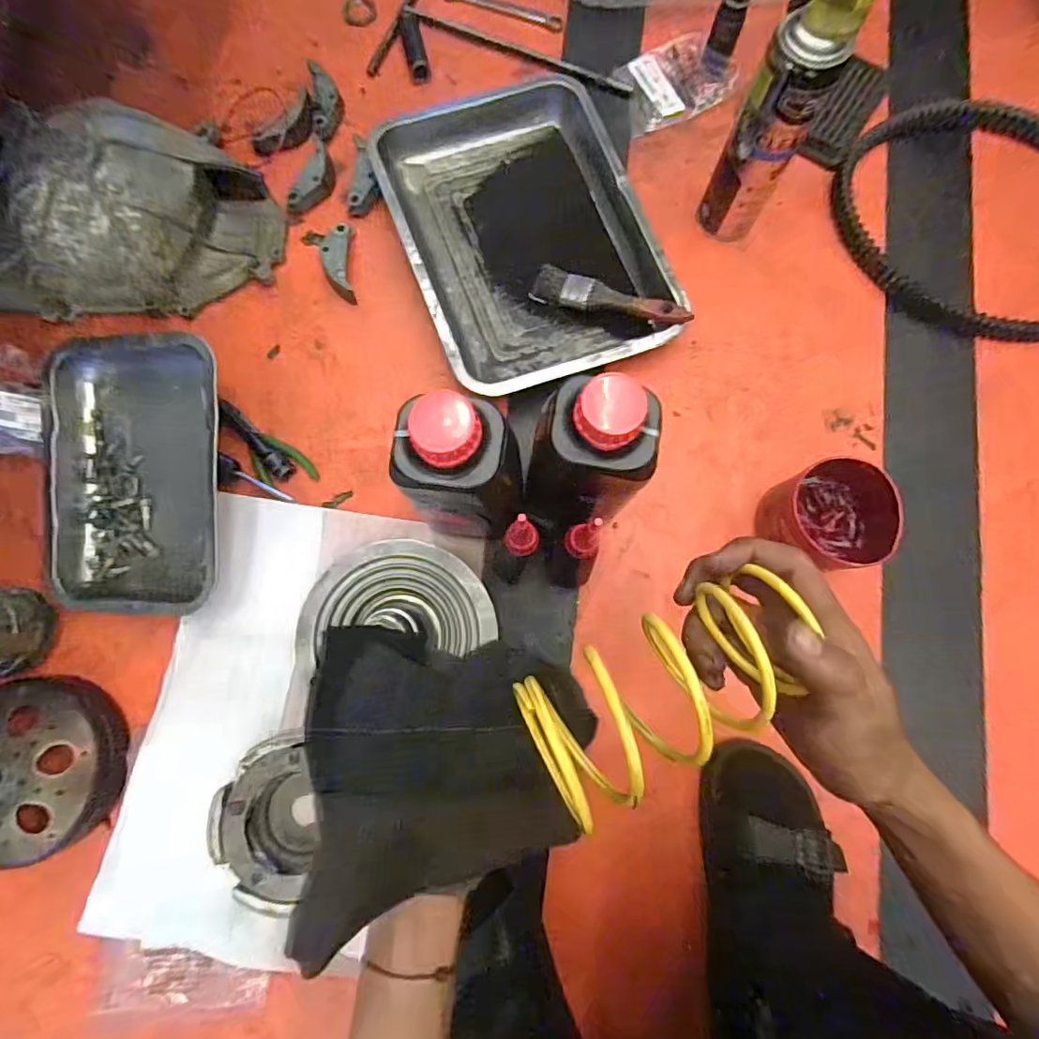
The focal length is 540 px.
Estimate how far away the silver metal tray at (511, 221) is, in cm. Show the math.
Edge pixels: (474, 99), (584, 373)
Physical size ≈ 32.4 cm
Apparent size = √((584 − 474)² + (373 − 99)²) = 295 px
Distance from the camera = focal length × physical size ÷ apparent size = 540 × 32.4 ÷ 295 = 59.3 cm
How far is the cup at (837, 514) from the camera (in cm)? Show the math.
Edge pixels: (754, 514), (903, 514)
Physical size ≈ 14.2 cm
Apparent size = 903 − 754 = 149 px
Distance from the camera = focal length × physical size ÷ apparent size = 540 × 14.2 ÷ 149 = 51.5 cm
